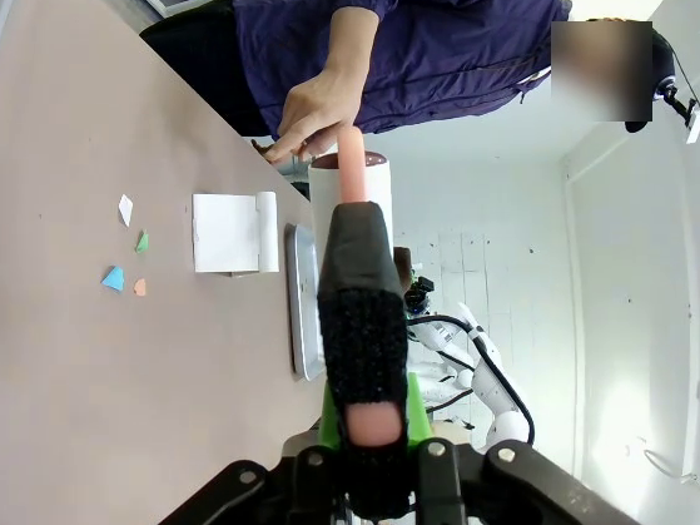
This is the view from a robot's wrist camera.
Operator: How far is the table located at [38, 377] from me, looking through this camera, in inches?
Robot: 10.7 inches.
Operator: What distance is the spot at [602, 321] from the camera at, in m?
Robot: 3.355 meters.
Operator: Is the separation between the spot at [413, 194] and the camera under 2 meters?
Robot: No.
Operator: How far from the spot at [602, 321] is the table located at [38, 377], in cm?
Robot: 389.3 centimeters.
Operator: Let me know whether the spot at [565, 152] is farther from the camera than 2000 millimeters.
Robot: Yes.
